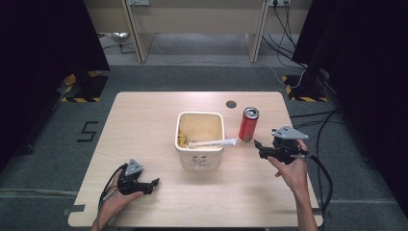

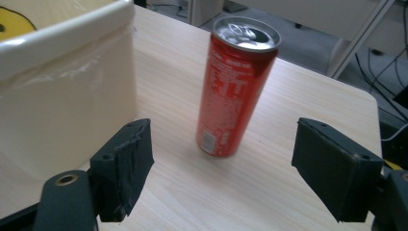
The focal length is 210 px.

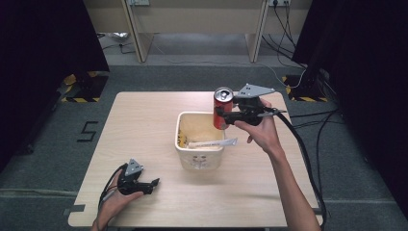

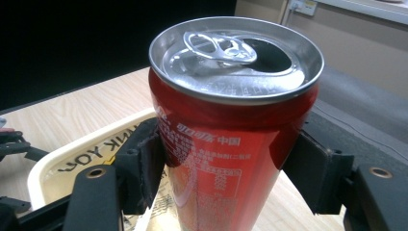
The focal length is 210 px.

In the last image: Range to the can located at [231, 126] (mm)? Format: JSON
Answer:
{"answer_mm": 49}
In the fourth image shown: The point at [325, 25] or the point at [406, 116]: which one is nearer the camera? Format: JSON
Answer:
{"answer": "point at [325, 25]"}
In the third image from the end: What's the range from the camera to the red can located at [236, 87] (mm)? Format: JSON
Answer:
{"answer_mm": 171}
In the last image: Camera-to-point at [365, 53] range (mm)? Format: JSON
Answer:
{"answer_mm": 1226}
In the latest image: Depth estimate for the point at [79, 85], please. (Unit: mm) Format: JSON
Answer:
{"answer_mm": 1030}
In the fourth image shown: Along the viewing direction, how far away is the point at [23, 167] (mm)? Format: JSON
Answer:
{"answer_mm": 357}
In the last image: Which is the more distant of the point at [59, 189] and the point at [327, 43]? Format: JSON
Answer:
{"answer": "point at [327, 43]"}
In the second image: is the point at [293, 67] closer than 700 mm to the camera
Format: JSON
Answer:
{"answer": true}
